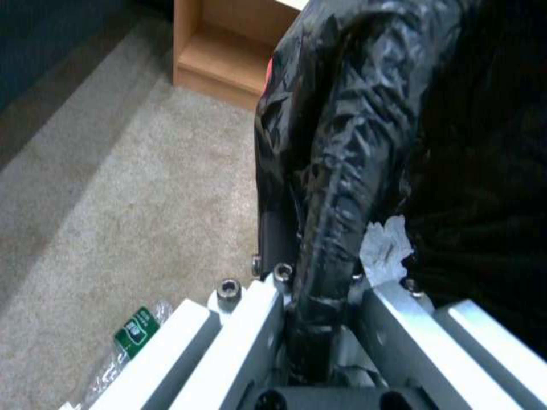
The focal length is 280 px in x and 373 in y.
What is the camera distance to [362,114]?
0.092 meters

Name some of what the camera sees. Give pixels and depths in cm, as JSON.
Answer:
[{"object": "green-labelled bottle", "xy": [135, 333], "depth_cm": 42.6}]

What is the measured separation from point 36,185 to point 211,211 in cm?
35.7

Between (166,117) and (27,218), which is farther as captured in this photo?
(166,117)

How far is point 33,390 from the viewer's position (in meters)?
0.405

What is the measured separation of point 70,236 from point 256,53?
2.341 feet

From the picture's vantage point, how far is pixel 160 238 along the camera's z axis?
23.02 inches

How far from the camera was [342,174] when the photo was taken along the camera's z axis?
9.2cm

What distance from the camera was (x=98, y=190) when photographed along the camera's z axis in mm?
607

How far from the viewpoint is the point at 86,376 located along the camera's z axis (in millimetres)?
431

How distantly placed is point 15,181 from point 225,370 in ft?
2.320

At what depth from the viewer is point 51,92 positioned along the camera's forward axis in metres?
0.719

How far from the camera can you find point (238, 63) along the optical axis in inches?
36.11

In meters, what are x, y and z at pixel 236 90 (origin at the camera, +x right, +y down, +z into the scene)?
(-0.110, -0.269, 0.878)

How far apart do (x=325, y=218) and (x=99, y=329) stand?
511 millimetres

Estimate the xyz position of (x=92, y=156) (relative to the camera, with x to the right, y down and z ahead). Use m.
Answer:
(-0.417, -0.082, 0.648)

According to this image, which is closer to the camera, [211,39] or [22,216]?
[22,216]

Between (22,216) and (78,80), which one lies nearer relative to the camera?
(22,216)
